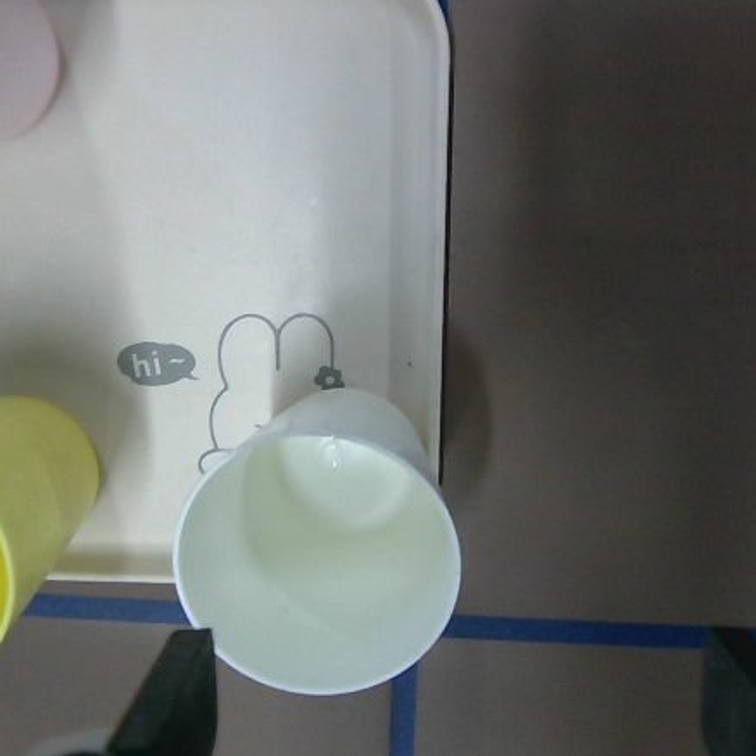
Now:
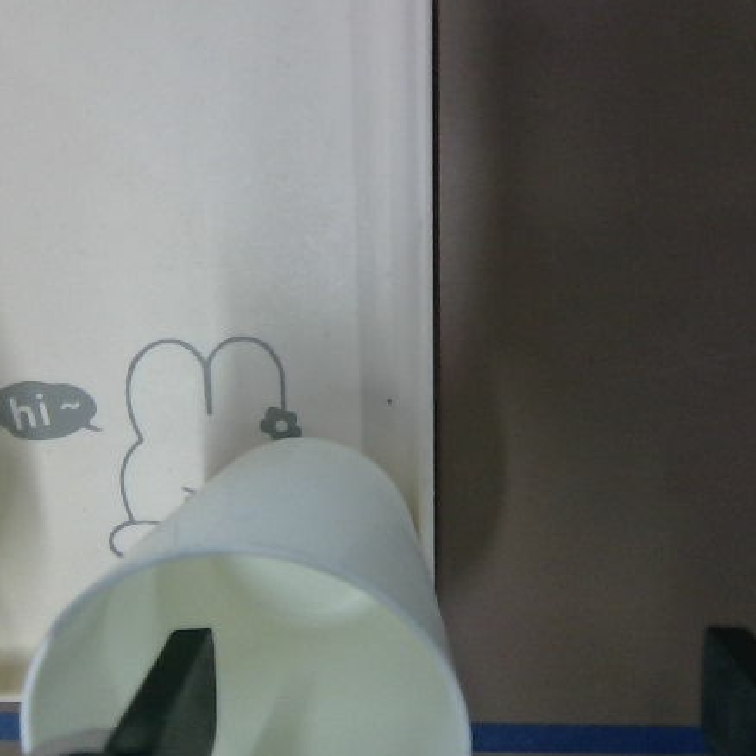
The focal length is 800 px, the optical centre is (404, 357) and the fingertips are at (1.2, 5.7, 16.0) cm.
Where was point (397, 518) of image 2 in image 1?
[414, 447]
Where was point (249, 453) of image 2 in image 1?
[305, 398]
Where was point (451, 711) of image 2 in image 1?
[452, 563]
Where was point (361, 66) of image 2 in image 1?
[397, 129]
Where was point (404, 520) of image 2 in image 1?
[419, 449]
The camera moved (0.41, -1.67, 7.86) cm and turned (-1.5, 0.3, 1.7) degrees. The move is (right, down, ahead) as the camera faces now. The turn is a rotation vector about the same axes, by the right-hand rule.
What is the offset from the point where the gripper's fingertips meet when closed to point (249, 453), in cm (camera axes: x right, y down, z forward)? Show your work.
In image 1: (305, 398)
Lens distortion: small
With the camera's turn undone = (305, 398) rotated by (1.5, -0.3, -1.7) degrees = (302, 380)
Shift in y = 380 − 453 = -73 px
Pixels from centre = 380 − 357 = 23 px
Depth = (focal length × move down − pixels from centre × move ahead) / shift = (800 × (-1.67) − 23 × 7.86) / (-73) = (-1336 − 180.78) / (-73) = -1516.78 / (-73) = 20.8 cm
Right of the camera = (x − centre x) × depth / focal length = (249 − 404) × 20.8 / 800 = -4.0 cm
Down from the camera = (y − centre y) × depth / focal length = (453 − 357) × 20.8 / 800 = 2.5 cm
Offset = (right, down, depth) − fingertips = (-4.0, 2.5, 20.8) − (1.2, 5.7, 16.0) = (-5.2, -3.2, 4.8) cm
Would closing now pinch that exact spot? no
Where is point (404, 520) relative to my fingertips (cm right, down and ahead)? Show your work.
In image 1: (419, 449)
Lens distortion: small
With the camera's turn undone = (419, 449) rotated by (1.5, -0.3, -1.7) degrees = (417, 427)
Shift in y = 427 − 520 = -93 px
Pixels from centre = 427 − 357 = 70 px
Depth = (focal length × move down − pixels from centre × move ahead) / shift = (800 × (-1.67) − 70 × 7.86) / (-93) = (-1336 − 550.2) / (-93) = -1886.2 / (-93) = 20.3 cm
Right of the camera = (x − centre x) × depth / focal length = (404 − 404) × 20.3 / 800 = 0.0 cm
Down from the camera = (y − centre y) × depth / focal length = (520 − 357) × 20.3 / 800 = 4.1 cm
Offset = (right, down, depth) − fingertips = (0.0, 4.1, 20.3) − (1.2, 5.7, 16.0) = (-1.2, -1.6, 4.3) cm
Would closing now pinch that exact spot? no
